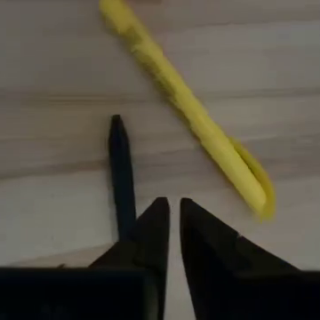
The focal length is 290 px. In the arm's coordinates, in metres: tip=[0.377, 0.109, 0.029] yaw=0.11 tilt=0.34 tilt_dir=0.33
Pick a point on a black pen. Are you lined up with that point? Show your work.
Black pen: pixel (122, 173)
Where the gripper would land: (146, 180)
Offset right in the picture ≈ -0.012 m
Offset up in the picture ≈ 0.006 m
Picture right, in the arm's axes = (cos(yaw), sin(yaw)) = (cos(0.11), sin(0.11)) = (0.994, 0.110)
Picture up, in the arm's axes = (-sin(yaw), cos(yaw)) = (-0.110, 0.994)
Move = offset right · picture right + offset up · picture up = -0.012 · (0.994, 0.110) + 0.006 · (-0.110, 0.994) = (-0.013, 0.005) m
New position = tip + move = (0.377, 0.109) + (-0.013, 0.005) = (0.364, 0.114) m
Distance to move = √((-0.013)² + 0.005²) = 0.014 m
Lined up (within 0.02 m)? 0.014 < 0.02, so yes
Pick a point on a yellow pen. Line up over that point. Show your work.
Yellow pen: pixel (198, 118)
Where the gripper would land: (146, 180)
Offset right in the picture ≈ 0.024 m
Offset up in the picture ≈ 0.031 m
Picture right, in the arm's axes = (cos(yaw), sin(yaw)) = (cos(0.11), sin(0.11)) = (0.994, 0.110)
Picture up, in the arm's axes = (-sin(yaw), cos(yaw)) = (-0.110, 0.994)
Move = offset right · picture right + offset up · picture up = 0.024 · (0.994, 0.110) + 0.031 · (-0.110, 0.994) = (0.020, 0.033) m
New position = tip + move = (0.377, 0.109) + (0.020, 0.033) = (0.397, 0.142) m
Distance to move = √(0.020² + 0.033²) = 0.039 m
Already lined up (within 0.02 m)? 0.039 ≥ 0.02, so no
